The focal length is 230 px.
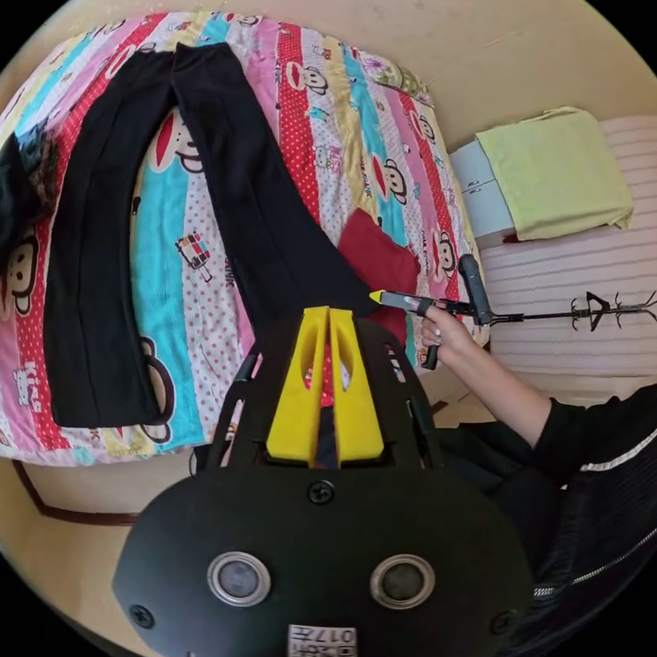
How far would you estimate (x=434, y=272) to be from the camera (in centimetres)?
67.7

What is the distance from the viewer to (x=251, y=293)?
0.41 meters

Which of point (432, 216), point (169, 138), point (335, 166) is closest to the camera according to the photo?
point (169, 138)

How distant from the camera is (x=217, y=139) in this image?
1.120 feet

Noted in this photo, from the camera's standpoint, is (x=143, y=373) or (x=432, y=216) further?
(x=432, y=216)

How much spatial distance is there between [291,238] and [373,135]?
0.52 m

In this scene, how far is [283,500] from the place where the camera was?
1.83 inches

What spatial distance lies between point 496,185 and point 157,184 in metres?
1.91

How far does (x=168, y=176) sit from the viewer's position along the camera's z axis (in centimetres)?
30.9

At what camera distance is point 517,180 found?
1.02m

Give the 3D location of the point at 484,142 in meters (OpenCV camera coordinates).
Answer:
(1.171, -1.377, 1.096)

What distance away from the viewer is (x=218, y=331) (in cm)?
37.8

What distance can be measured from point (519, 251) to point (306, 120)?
1.93 meters

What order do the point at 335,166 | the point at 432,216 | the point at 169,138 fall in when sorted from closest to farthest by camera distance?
the point at 169,138, the point at 335,166, the point at 432,216

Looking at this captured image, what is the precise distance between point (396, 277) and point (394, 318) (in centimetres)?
10.0

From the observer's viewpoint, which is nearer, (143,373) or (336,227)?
(143,373)

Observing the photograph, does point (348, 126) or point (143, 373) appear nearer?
point (143, 373)

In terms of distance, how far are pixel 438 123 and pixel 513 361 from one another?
2162mm

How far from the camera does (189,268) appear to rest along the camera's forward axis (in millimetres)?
352

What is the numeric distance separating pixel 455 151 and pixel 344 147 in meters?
1.58

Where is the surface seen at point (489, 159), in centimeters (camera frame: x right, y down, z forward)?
(119.1, -122.7, 112.2)

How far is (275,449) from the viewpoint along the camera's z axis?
2.49 inches

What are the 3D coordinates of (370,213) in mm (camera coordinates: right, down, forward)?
(112, -306, 554)
